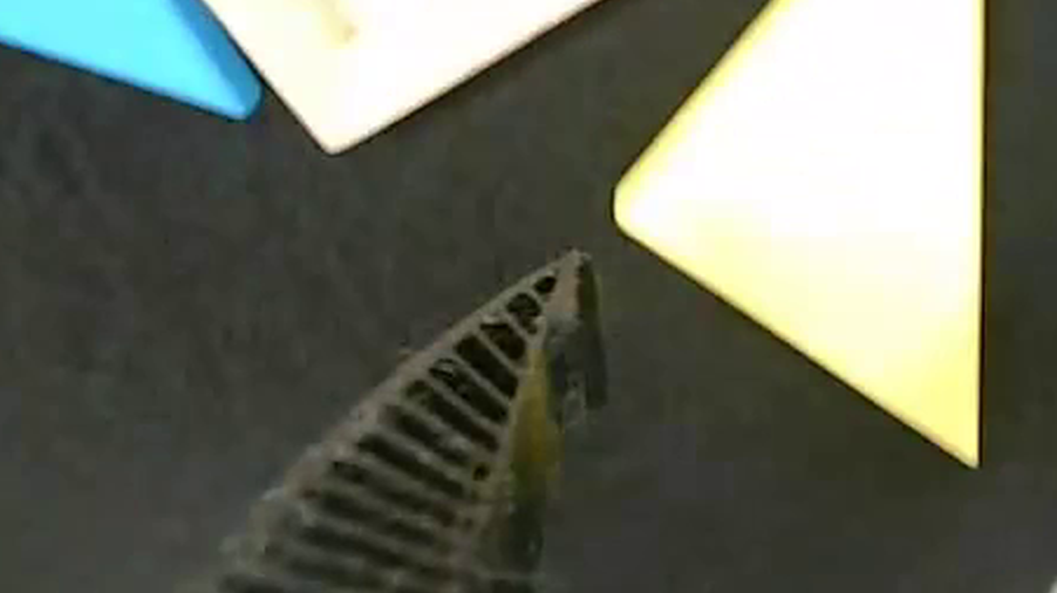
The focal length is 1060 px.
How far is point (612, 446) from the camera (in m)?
0.175
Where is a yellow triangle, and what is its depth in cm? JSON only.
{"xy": [849, 165], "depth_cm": 15.2}
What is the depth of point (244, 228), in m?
0.155
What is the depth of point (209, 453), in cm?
17.4
